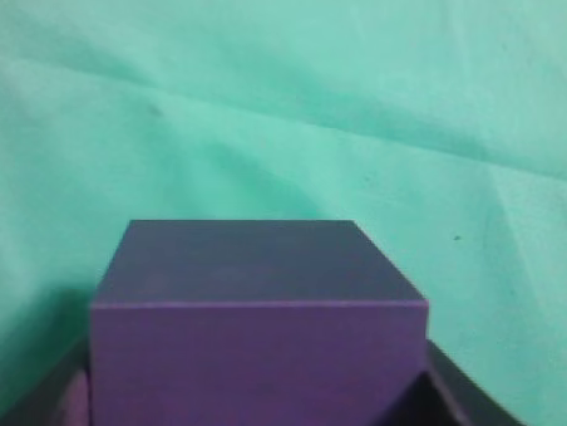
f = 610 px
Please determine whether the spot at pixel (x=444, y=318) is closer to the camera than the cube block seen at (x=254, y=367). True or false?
false
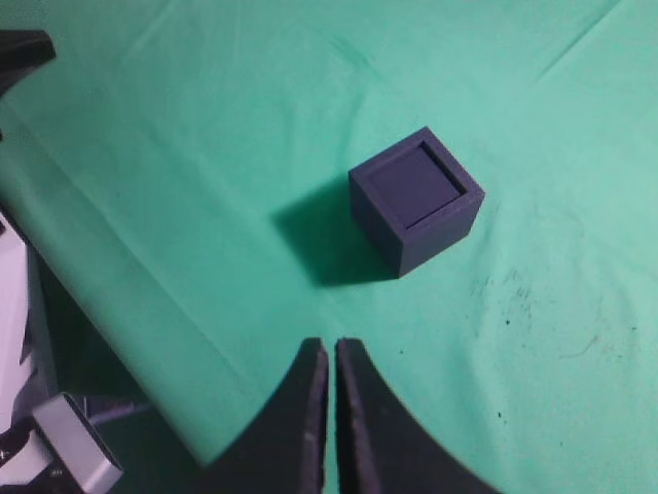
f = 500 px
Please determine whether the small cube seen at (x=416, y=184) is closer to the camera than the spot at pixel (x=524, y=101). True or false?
true
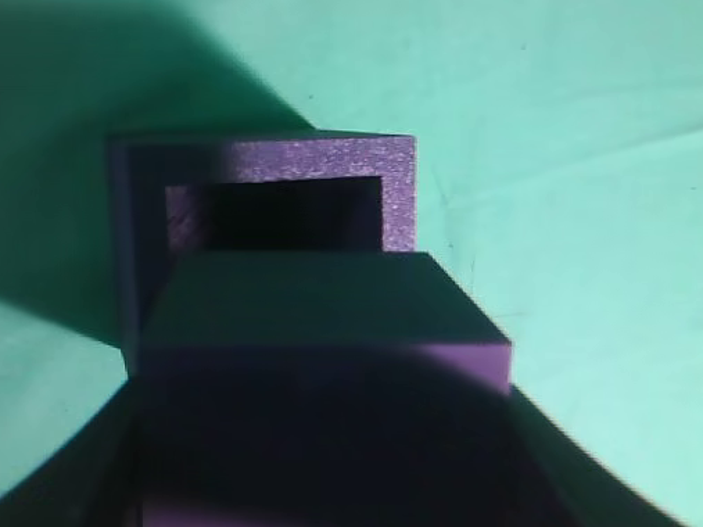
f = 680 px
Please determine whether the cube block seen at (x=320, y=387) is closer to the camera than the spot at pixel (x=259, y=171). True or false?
true
